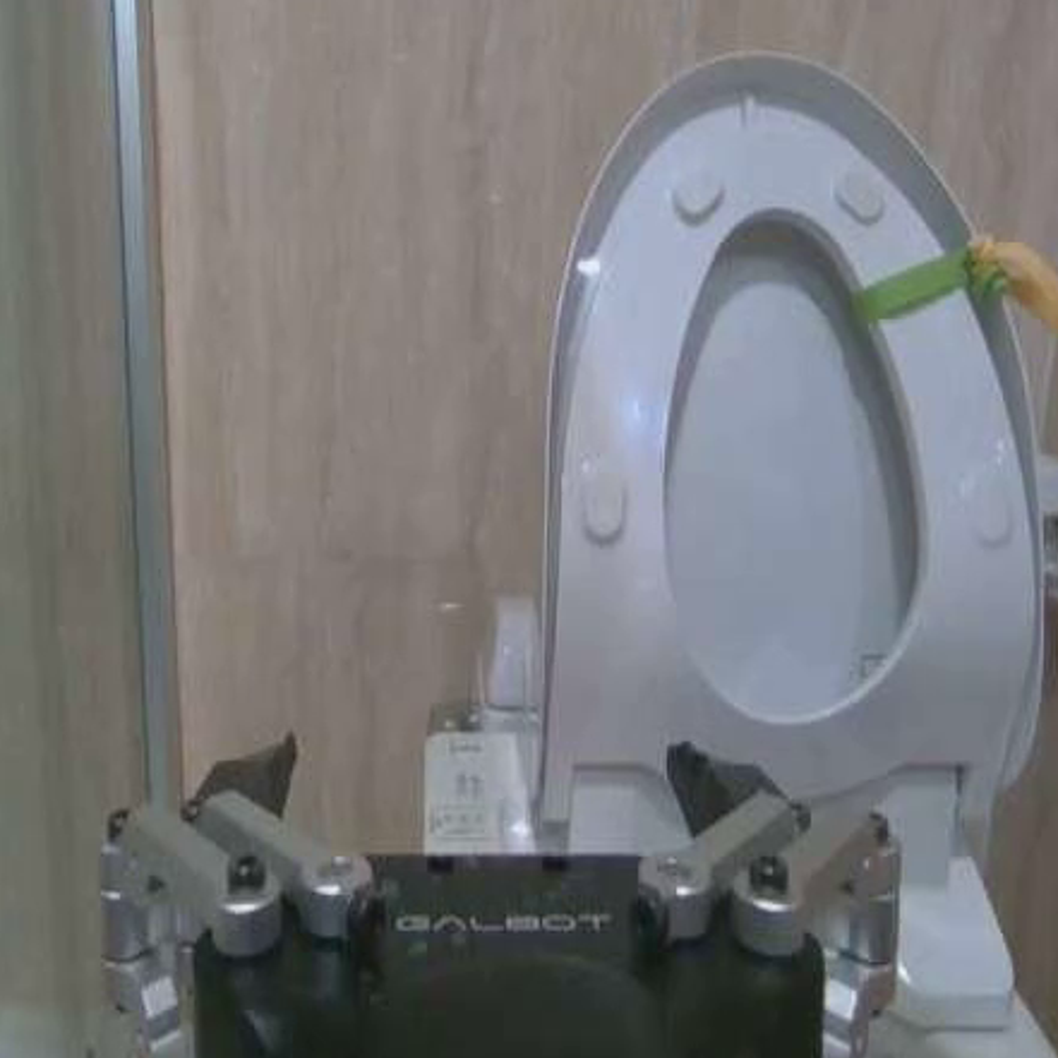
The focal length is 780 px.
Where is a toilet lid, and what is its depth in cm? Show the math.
Position in the image: (795, 588)
Opposite edges: (550, 436), (1030, 436)
Apparent size = 1030 - 550 = 480 px
Real size ≈ 37.0 cm
Distance = focal length * real size / apparent size = 780 * 37.0 / 480 = 60.1 cm
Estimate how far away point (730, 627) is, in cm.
65.8
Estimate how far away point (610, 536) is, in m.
0.582
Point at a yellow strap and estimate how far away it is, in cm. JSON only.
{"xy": [1035, 284], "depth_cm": 58.3}
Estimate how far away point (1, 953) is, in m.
0.613
